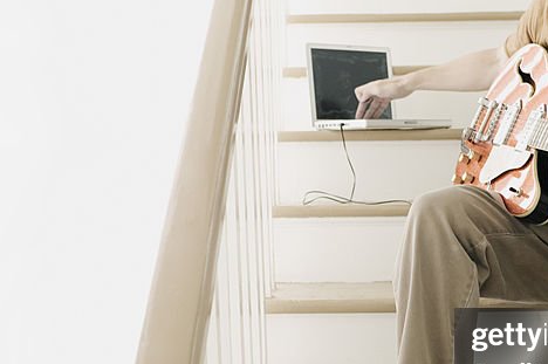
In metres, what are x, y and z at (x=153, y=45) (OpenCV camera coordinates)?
(-0.43, -0.50, 3.46)

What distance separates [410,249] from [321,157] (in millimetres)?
720

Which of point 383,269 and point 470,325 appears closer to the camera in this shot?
point 470,325

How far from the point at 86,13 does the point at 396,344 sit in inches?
70.9

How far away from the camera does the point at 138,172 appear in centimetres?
339

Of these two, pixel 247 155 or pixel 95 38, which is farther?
pixel 95 38

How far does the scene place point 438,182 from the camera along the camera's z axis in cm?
214

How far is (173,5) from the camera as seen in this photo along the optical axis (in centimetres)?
354

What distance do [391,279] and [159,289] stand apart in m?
1.16

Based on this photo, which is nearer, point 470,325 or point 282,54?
point 470,325

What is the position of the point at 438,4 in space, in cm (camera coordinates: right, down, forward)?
(49, -53, 277)

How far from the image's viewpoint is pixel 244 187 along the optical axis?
5.07ft

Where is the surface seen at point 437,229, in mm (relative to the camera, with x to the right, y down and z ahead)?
(263, 77, 1483)

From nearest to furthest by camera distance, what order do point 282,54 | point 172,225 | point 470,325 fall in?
point 172,225 < point 470,325 < point 282,54

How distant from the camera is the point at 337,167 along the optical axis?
216 cm

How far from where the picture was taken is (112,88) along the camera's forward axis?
3272mm

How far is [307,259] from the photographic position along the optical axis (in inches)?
78.3

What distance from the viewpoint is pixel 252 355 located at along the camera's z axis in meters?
1.56

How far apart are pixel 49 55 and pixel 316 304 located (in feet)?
4.87

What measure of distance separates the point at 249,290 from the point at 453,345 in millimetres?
365

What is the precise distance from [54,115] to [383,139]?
1.20 meters

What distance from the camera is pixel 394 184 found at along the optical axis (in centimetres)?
215

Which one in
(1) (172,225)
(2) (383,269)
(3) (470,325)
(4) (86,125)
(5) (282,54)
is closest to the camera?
(1) (172,225)
